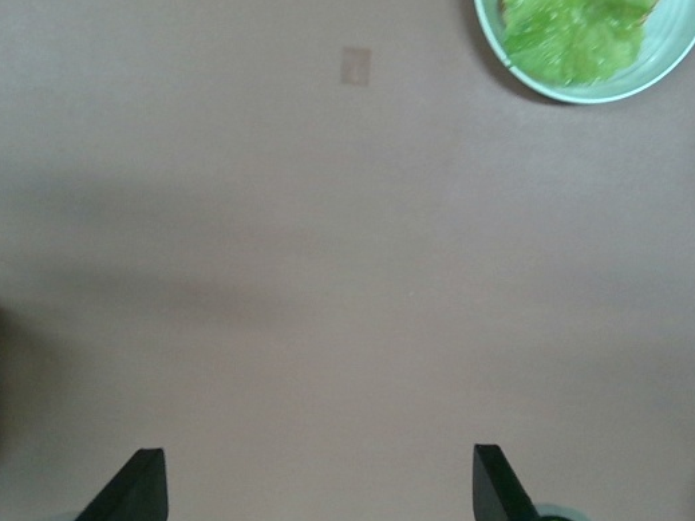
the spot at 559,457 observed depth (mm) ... 511
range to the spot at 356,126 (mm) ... 437
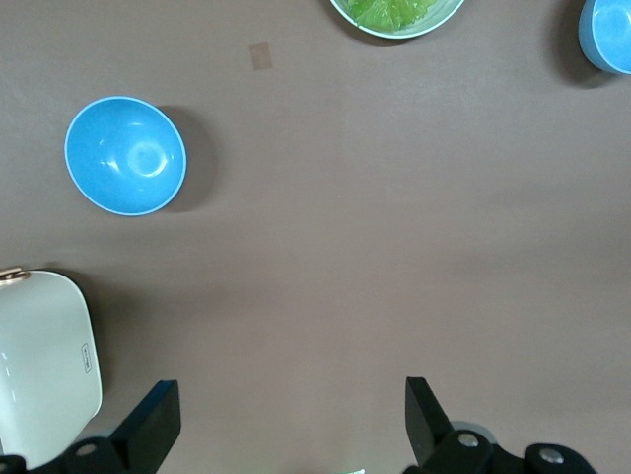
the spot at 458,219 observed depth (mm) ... 542
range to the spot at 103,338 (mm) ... 544
